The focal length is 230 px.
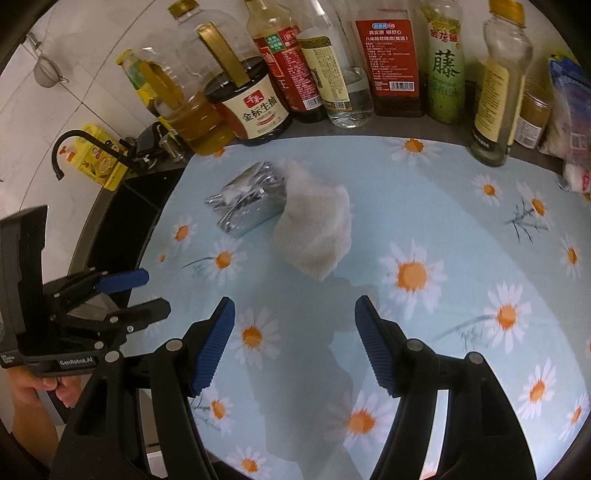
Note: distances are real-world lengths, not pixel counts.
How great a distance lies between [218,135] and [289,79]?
167 millimetres

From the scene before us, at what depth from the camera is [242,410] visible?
0.597 feet

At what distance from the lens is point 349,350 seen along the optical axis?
17.4 cm

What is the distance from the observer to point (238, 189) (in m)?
0.217

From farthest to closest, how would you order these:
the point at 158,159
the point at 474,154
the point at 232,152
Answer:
the point at 158,159 → the point at 232,152 → the point at 474,154

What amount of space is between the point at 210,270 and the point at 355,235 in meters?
0.173

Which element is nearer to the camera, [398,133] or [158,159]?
[398,133]

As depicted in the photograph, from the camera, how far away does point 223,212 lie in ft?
0.764

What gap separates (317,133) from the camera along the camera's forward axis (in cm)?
28.6

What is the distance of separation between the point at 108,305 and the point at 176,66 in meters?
0.463

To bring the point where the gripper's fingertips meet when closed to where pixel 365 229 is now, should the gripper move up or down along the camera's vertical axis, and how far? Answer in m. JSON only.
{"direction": "up", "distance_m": 0.052}

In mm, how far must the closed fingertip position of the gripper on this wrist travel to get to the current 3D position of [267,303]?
96

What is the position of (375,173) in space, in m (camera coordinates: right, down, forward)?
(0.090, -0.078, 0.228)

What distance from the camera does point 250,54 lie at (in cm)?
24.3

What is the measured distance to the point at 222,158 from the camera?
348 millimetres

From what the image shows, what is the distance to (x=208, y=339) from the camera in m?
0.083

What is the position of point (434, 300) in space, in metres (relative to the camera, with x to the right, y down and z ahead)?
(0.119, 0.047, 0.161)

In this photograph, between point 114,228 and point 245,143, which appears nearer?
point 245,143

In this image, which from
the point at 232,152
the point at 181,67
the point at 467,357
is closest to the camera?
the point at 467,357

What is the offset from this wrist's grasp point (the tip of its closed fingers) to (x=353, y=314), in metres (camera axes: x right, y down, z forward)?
(0.051, 0.024, 0.055)

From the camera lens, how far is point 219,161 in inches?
13.70

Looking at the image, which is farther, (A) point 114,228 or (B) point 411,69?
(A) point 114,228

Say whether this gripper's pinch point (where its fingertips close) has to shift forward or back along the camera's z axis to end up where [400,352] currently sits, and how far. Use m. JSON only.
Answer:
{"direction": "back", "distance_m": 0.057}

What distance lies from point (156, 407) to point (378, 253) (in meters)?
0.196

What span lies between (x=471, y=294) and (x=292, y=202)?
7.10 inches

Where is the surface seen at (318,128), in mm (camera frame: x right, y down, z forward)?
(36, -164, 290)

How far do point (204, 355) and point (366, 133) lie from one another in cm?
28.7
